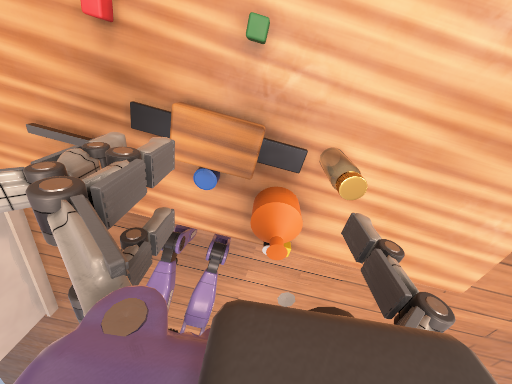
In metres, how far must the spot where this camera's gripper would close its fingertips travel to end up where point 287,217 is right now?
0.239

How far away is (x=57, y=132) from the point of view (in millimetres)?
410

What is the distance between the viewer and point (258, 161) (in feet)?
1.350

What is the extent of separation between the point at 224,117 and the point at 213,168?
0.308ft

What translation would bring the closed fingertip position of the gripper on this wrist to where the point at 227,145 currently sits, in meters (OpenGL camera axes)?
(-0.055, 0.092, -0.210)

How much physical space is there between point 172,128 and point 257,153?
0.152m

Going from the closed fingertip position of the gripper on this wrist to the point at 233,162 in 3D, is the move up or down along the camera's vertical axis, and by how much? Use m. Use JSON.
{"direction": "up", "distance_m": 0.064}

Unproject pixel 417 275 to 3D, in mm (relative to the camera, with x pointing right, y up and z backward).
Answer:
(420, -217, -542)

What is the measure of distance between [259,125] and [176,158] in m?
0.163

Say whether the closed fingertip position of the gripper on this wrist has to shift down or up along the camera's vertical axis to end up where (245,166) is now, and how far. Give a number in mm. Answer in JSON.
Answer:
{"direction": "up", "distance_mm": 57}

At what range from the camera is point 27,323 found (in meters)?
1.956

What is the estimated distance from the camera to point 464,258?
504 mm

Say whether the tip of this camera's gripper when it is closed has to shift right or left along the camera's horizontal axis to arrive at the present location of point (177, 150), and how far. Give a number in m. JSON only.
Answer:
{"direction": "left", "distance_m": 0.146}

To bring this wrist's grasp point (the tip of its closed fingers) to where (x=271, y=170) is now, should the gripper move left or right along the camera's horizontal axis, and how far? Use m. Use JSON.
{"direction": "right", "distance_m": 0.027}

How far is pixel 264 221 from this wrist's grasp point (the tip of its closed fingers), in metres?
0.238

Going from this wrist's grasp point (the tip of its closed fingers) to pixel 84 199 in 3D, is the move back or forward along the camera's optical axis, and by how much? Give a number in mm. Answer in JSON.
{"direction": "back", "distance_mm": 86}

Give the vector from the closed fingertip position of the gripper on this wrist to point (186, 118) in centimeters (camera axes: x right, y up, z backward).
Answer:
(-12.0, 13.3, -19.3)

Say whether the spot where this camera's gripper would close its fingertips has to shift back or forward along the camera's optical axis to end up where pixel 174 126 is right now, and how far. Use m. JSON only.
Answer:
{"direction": "forward", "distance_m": 0.201}

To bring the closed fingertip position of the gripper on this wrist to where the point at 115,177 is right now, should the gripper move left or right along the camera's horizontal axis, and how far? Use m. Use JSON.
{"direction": "left", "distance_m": 0.061}

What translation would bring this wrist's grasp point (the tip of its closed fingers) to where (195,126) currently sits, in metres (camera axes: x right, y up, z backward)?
(-0.107, 0.121, -0.198)
